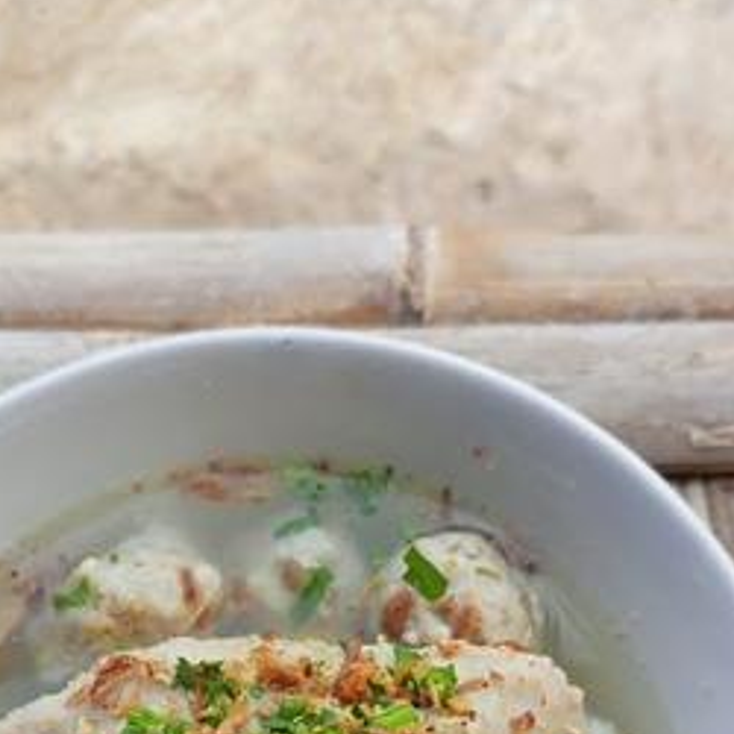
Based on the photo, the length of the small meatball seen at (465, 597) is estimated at 2.7 cm.
